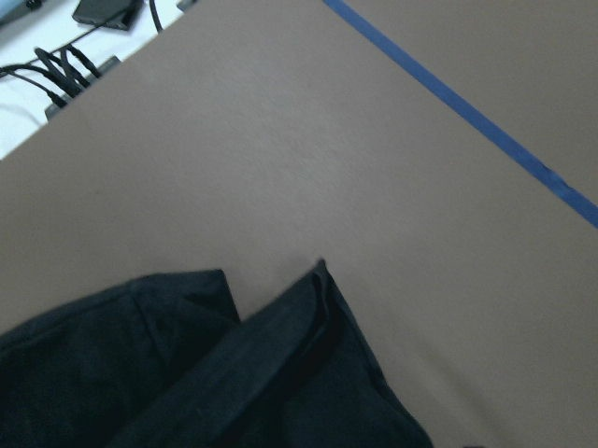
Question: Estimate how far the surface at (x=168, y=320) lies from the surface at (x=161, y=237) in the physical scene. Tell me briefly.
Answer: The distance is about 5.5 centimetres.

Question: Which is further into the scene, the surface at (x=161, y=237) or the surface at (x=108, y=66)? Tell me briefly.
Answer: The surface at (x=108, y=66) is deeper.

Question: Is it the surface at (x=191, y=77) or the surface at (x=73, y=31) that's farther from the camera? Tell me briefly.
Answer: That would be the surface at (x=73, y=31).

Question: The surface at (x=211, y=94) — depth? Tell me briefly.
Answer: Maybe 30.8 centimetres.

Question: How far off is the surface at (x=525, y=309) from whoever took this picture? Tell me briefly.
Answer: About 23.2 centimetres from the camera.

